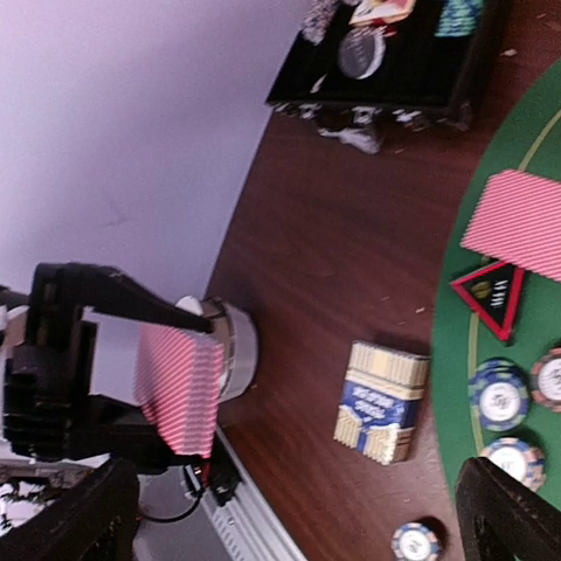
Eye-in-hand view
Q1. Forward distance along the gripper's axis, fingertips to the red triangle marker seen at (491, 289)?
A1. about 16.5 centimeters

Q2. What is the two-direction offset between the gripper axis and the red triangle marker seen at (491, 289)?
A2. right by 13.6 centimeters, down by 2.1 centimeters

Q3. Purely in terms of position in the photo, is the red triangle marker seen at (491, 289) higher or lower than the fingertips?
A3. higher

